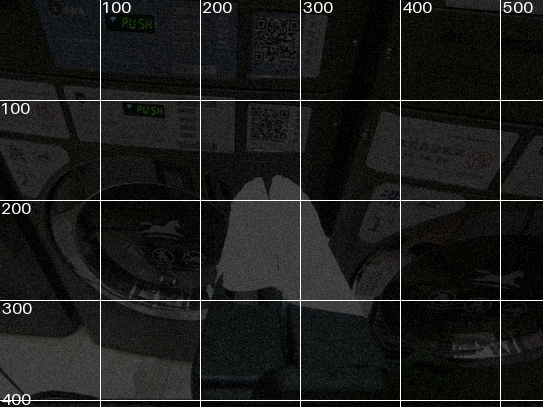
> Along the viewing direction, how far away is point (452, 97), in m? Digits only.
0.525
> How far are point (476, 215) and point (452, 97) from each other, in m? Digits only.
0.235
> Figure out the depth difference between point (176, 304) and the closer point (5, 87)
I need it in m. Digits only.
0.393
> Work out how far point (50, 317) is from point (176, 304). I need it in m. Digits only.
0.492
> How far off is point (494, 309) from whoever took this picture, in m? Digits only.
0.852
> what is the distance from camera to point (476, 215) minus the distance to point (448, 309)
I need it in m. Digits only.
-0.201
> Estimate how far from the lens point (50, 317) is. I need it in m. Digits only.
1.112
